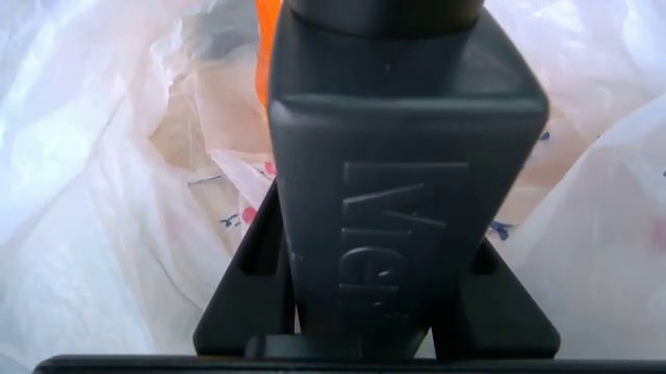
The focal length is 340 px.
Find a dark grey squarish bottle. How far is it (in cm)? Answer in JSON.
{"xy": [408, 102], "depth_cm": 4.3}
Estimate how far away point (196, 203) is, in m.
0.153
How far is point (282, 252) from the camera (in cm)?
8.5
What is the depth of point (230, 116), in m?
0.193
